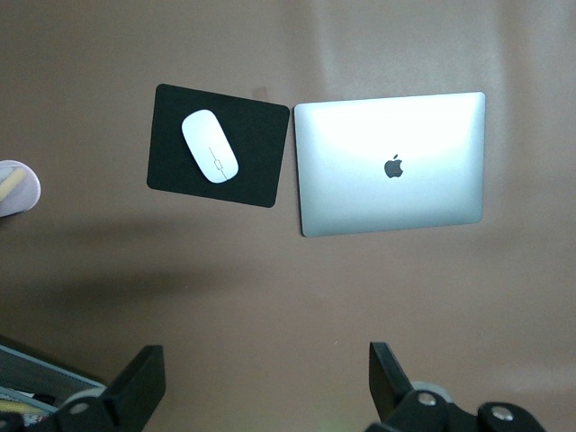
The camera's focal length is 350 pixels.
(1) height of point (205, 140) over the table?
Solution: 1.9 centimeters
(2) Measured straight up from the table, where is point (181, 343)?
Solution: 0.0 centimeters
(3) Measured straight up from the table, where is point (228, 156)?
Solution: 1.6 centimeters
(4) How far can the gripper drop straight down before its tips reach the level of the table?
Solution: 41.1 centimeters
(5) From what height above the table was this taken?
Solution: 56.1 centimeters
